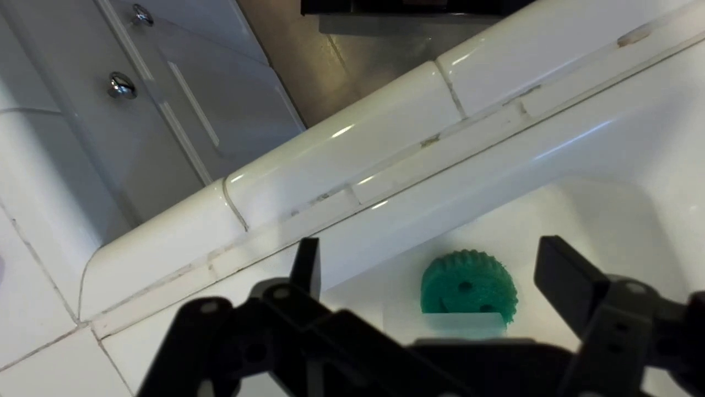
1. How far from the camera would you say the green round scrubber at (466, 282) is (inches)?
Roughly 16.6 inches.
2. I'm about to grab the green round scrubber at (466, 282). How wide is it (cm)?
Probably around 6.5 centimeters.
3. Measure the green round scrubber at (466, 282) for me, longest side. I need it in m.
Around 0.093 meters long.
